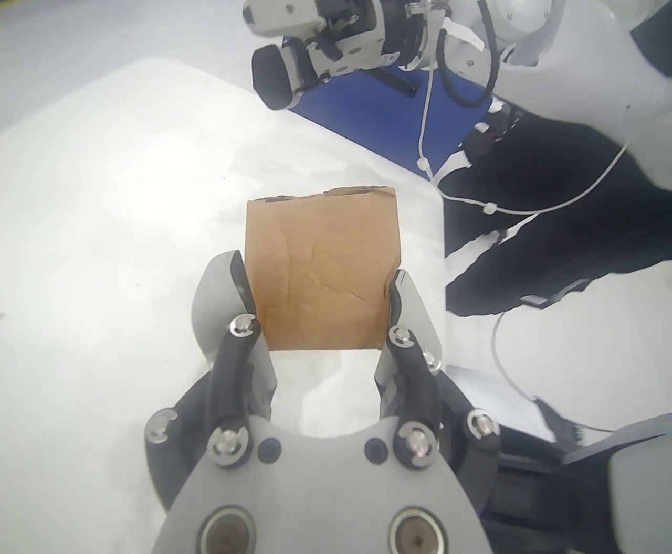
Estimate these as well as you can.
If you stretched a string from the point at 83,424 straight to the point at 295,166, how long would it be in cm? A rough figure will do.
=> 37cm
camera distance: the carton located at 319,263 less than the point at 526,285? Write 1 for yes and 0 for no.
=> 1
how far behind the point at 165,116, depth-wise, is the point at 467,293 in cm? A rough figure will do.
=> 51cm
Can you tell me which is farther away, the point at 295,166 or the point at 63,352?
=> the point at 295,166
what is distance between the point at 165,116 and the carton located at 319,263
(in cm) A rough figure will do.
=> 39cm
